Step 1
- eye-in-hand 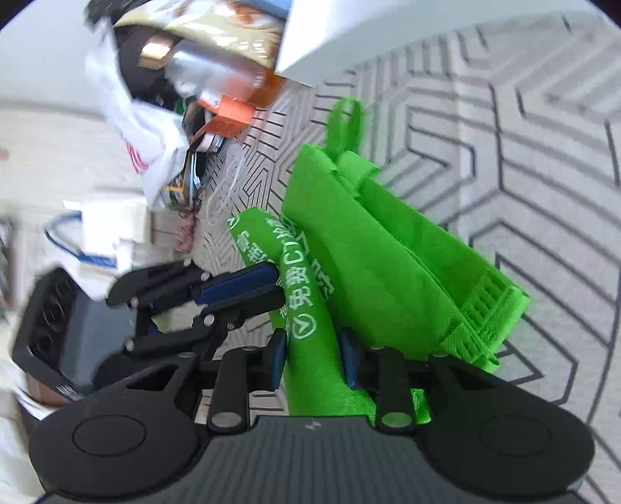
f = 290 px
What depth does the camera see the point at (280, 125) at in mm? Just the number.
296
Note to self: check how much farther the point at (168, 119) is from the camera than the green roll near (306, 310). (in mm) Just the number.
236
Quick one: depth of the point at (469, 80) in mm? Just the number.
115
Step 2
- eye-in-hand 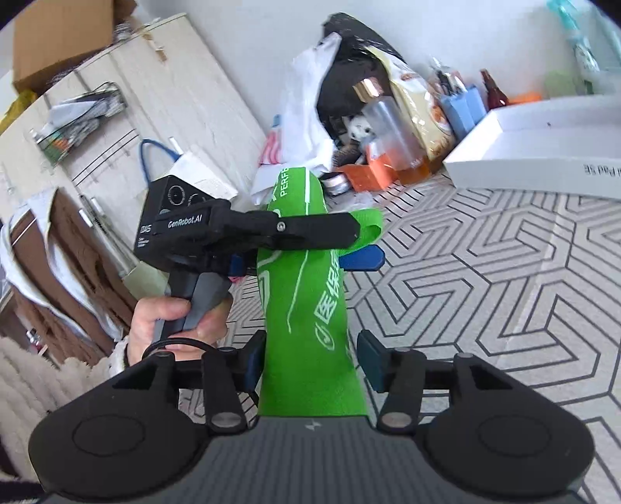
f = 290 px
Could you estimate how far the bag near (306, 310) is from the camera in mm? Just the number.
131
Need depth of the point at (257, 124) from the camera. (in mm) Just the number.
1129
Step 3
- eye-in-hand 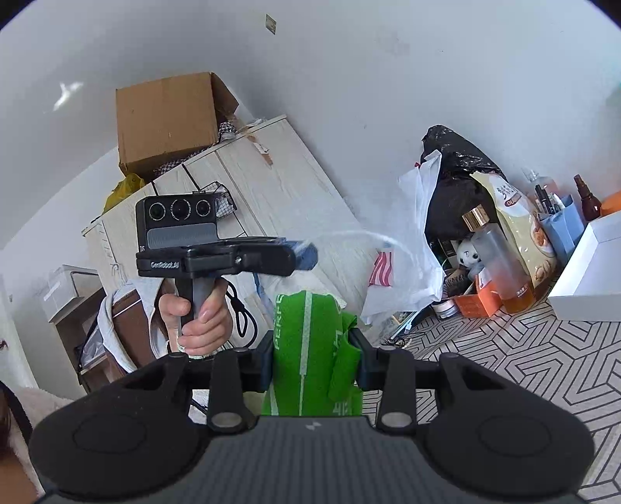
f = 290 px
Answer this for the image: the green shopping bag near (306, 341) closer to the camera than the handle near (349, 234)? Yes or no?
Yes
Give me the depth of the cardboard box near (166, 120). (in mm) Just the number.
1094
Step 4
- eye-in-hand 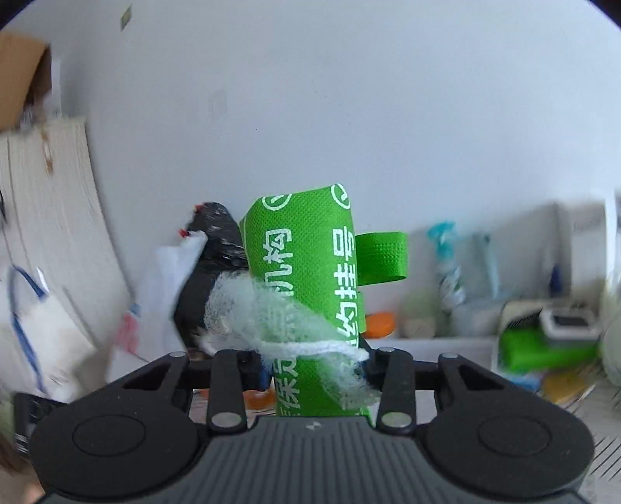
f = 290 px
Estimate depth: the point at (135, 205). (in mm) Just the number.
829
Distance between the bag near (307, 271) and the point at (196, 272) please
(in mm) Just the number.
485
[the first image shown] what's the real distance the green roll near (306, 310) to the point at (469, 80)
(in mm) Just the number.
152
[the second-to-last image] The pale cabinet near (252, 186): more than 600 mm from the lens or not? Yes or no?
Yes
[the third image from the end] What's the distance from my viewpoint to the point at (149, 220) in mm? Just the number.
212
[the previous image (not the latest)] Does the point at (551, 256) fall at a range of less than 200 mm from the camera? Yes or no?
No
